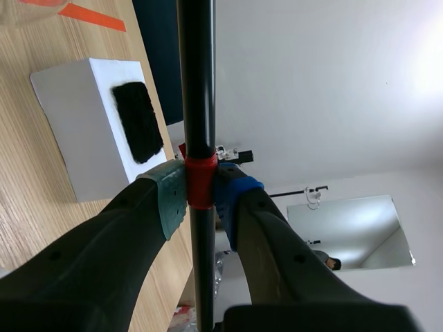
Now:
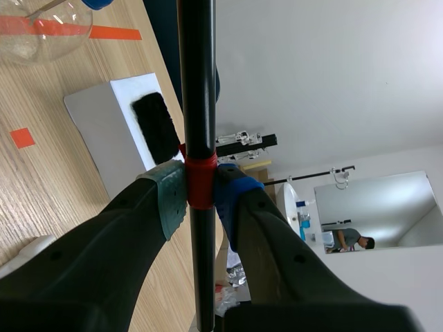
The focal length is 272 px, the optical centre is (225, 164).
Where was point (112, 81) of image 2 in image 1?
[91, 59]
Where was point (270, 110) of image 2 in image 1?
[248, 126]
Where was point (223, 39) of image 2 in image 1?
hidden
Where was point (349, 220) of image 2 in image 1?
[319, 241]
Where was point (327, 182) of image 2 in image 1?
[300, 202]
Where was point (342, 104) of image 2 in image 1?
[317, 125]
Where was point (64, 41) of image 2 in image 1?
[36, 12]
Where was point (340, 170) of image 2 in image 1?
[314, 190]
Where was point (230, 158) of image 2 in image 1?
hidden
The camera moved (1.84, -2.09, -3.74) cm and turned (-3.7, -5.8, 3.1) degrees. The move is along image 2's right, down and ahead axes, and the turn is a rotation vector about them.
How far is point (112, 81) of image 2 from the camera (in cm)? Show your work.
In image 1: (91, 59)
Lens distortion: small
Without the rotation = (91, 59) rotated by (3.7, 5.8, -3.1) degrees = (115, 50)
Shift in y = 50 − 81 = -31 px
Pixels from centre = 50 − 164 = -114 px
Depth = (focal length × move down − pixels from centre × move ahead) ÷ shift = (272 × (-2.09) − (-114) × (-3.74)) ÷ (-31) = (-568.48 − 426.36) ÷ (-31) = -994.84 ÷ (-31) = 32.1 cm
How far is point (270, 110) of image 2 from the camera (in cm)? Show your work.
In image 1: (248, 126)
Lens distortion: small
Without the rotation = (248, 126) rotated by (3.7, 5.8, -3.1) degrees = (274, 105)
Shift in y = 105 − 110 = -5 px, too small to triangulate
Estimated depth ≈ 194.4 cm
